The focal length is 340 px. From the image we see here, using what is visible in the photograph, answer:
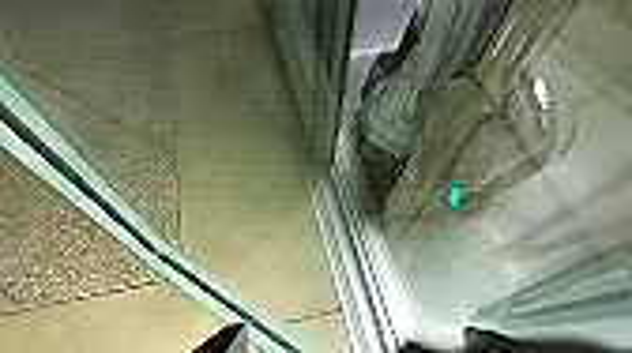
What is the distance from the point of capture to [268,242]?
4.121 ft

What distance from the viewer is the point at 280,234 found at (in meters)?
1.269

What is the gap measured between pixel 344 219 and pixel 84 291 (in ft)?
3.148

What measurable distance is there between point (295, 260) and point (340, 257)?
16.3cm

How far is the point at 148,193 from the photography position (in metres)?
1.326

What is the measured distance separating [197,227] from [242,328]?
1255 mm

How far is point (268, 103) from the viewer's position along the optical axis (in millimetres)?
1558

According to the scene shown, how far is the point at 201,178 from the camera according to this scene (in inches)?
54.03

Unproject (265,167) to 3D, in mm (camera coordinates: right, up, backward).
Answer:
(-207, 38, -1413)

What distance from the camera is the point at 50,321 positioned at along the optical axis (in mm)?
1139

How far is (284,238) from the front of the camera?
4.142 feet

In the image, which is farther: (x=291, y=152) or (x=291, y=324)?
(x=291, y=152)

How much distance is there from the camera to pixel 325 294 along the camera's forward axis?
1183 millimetres

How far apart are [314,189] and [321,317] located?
0.481 m

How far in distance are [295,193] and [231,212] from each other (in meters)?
0.257

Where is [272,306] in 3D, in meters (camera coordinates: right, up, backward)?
(-0.144, -0.443, -1.156)

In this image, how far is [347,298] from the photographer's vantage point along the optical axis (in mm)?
1171

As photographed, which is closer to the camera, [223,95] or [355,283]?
[355,283]

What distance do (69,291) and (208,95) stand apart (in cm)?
91.1

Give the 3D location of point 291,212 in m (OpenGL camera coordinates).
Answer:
(-0.092, -0.139, -1.316)

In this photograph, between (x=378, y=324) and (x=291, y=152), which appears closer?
(x=378, y=324)
